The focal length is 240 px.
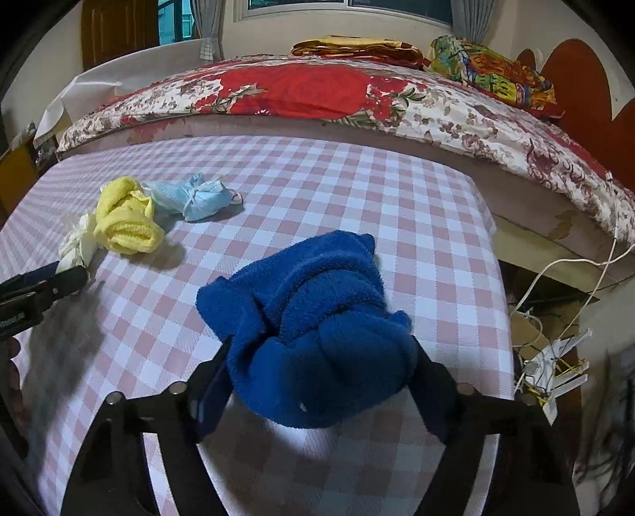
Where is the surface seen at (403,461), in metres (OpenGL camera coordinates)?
(0.040, -0.089, -0.086)

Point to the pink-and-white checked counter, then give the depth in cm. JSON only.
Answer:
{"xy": [397, 222], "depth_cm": 18.3}

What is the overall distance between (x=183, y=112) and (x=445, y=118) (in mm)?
408

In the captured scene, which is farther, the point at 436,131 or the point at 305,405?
the point at 436,131

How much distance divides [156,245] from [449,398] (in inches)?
7.14

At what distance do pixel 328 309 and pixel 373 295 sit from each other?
1.9 centimetres

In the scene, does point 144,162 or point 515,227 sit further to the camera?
point 515,227

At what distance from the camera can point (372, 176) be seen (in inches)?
8.87

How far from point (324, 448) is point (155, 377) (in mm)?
100

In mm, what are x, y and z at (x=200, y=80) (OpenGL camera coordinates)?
(-222, 359, -307)

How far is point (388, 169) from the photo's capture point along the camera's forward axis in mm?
236

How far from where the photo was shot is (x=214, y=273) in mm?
153

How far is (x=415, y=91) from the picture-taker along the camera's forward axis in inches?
9.61

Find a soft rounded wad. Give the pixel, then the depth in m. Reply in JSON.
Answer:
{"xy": [314, 330], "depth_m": 0.090}

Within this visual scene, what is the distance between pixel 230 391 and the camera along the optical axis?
91 mm

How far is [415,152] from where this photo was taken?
0.277 meters

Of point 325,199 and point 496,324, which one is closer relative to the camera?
point 496,324

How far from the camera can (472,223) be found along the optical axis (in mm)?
187

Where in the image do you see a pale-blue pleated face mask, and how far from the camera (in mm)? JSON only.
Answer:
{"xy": [195, 197], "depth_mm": 167}

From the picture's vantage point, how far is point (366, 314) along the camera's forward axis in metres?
0.092
